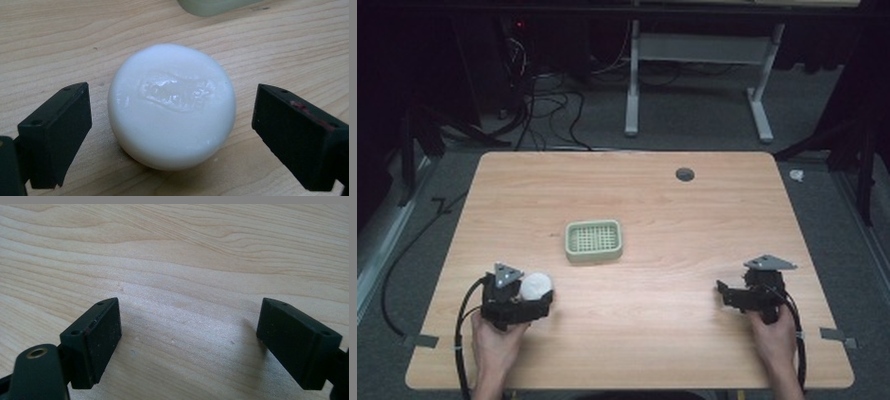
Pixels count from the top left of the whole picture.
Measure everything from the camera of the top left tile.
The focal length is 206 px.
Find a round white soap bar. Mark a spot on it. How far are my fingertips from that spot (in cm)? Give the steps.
Where the fingertips would meet: pixel (171, 94), depth ≈ 11.2 cm
Round white soap bar: pixel (171, 104), depth ≈ 9.2 cm
Ahead = object depth - fingertip depth = 9.2 - 11.2 = -2.0 cm
Right of the fingertips ≈ -0.2 cm
Down from the fingertips ≈ 0.3 cm
Total distance = √(ahead² + right² + down²) = √((-2.0)² + (-0.2)² + 0.3²) = 2.0 cm
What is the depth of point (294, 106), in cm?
7.2
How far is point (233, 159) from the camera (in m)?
0.120
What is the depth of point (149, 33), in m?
0.160
